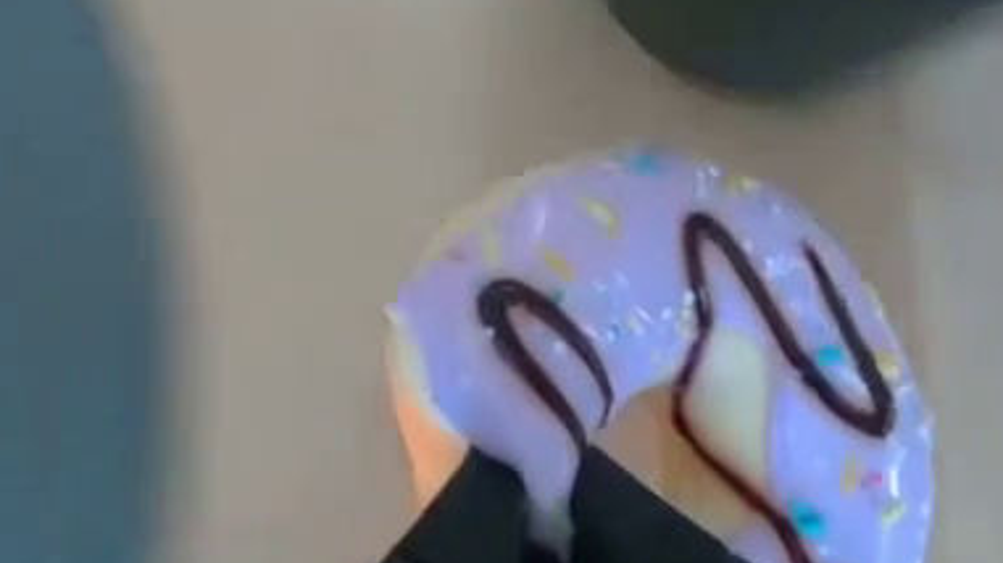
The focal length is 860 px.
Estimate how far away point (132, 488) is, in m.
0.149
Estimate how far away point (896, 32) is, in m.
0.153
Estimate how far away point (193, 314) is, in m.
0.157
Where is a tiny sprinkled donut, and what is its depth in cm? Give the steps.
Pixel: (635, 277)
Edges: (392, 316), (930, 428)
Span in the image = √((930 − 392)² + (428 − 316)²) = 550 px
True span ≈ 7.2 cm
Distance from the camera = focal length × true span ÷ span in the image = 860 × 7.2 ÷ 550 = 11.3 cm
